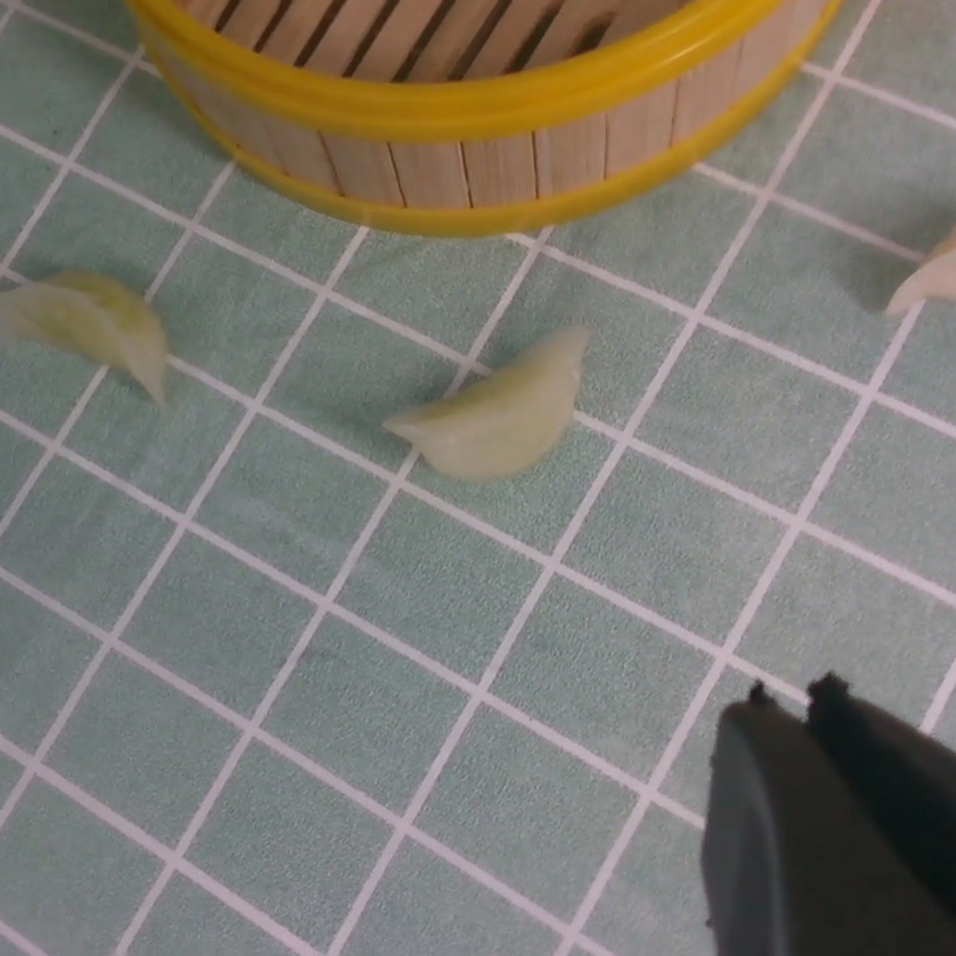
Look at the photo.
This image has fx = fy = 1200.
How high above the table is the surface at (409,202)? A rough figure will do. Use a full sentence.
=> Relative to the table, the height of the surface at (409,202) is 2 cm.
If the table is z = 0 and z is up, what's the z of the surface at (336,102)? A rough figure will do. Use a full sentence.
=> Relative to the table, the height of the surface at (336,102) is 6 cm.
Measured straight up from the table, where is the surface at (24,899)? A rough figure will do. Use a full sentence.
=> Measured up from the table, the surface at (24,899) is at 0 cm.
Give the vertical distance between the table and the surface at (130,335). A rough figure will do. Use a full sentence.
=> Relative to the table, the height of the surface at (130,335) is 2 cm.
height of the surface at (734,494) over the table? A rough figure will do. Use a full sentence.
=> Measured up from the table, the surface at (734,494) is at 0 cm.
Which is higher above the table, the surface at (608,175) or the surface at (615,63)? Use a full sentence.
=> The one that's higher is the surface at (615,63).
